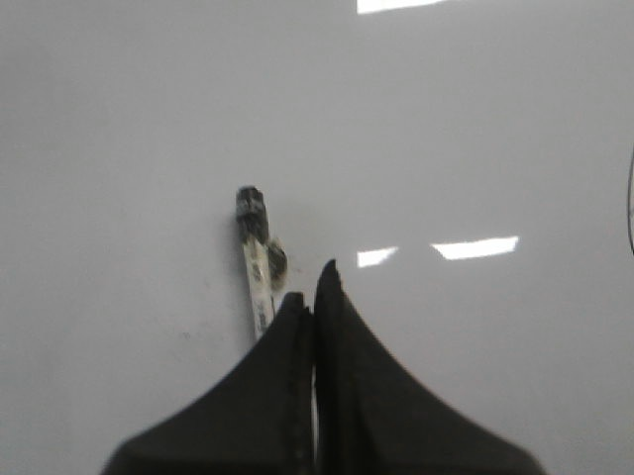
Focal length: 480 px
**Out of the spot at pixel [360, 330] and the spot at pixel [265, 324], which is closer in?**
spot at pixel [360, 330]

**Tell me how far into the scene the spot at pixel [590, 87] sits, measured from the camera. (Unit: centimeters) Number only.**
37.4

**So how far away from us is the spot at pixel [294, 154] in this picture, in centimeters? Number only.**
36.7

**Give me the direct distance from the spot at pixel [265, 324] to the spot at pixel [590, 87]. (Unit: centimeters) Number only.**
30.1

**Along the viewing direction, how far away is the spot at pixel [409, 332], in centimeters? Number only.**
35.0

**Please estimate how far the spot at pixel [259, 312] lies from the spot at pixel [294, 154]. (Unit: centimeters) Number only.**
12.0

